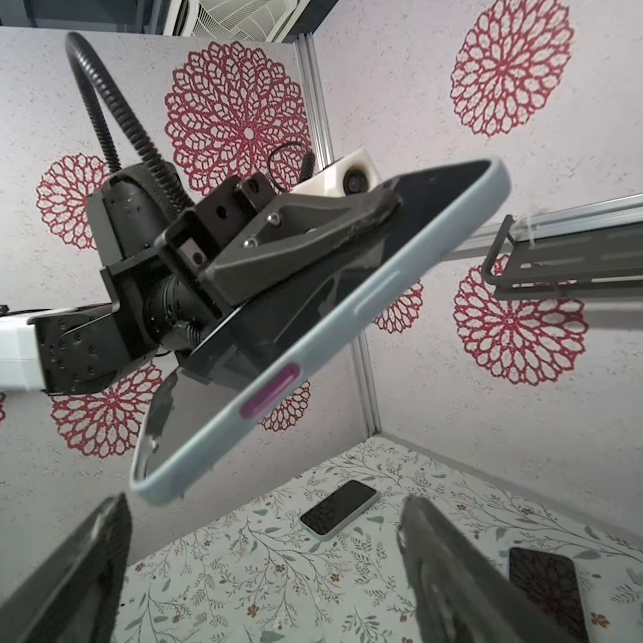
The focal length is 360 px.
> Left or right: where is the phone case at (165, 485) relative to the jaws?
Left, judging by the image.
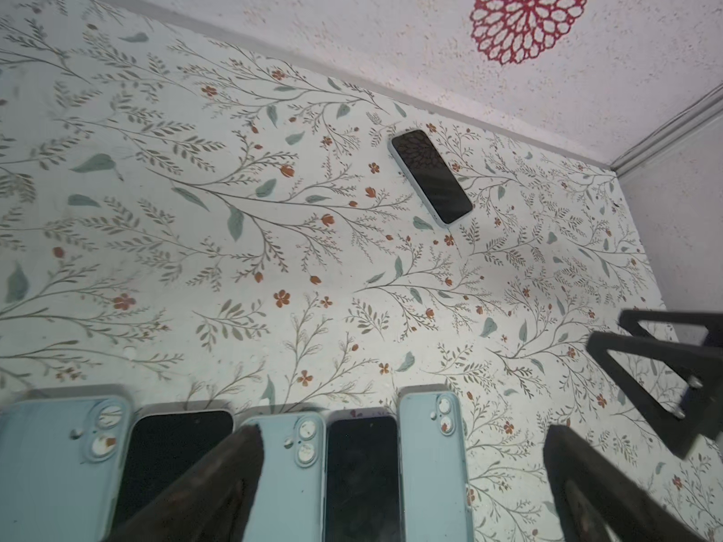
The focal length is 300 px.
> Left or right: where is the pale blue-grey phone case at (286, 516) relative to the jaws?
Left, judging by the image.
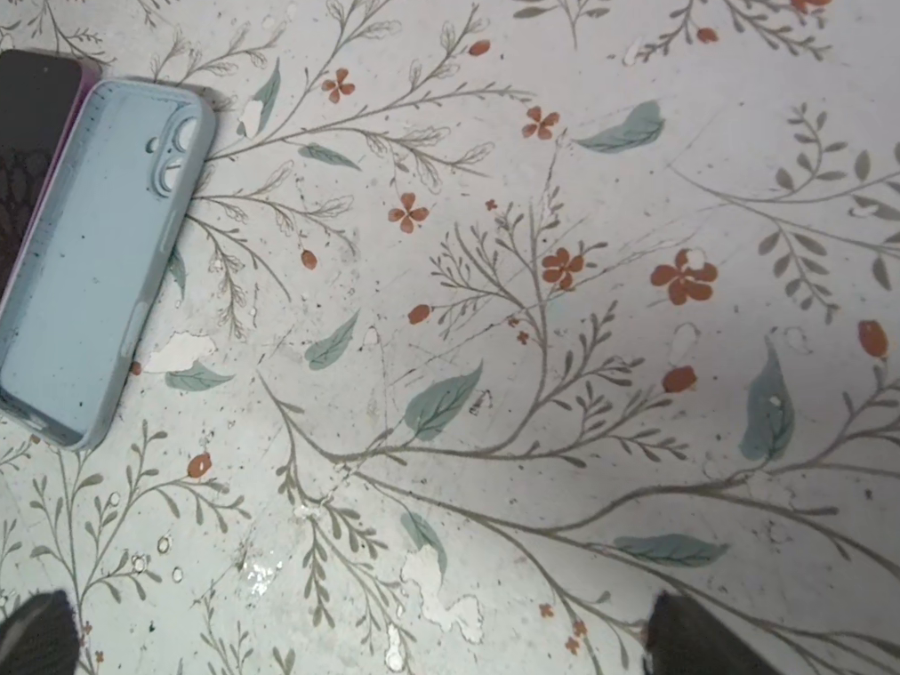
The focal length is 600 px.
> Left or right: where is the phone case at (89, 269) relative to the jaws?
Left, judging by the image.
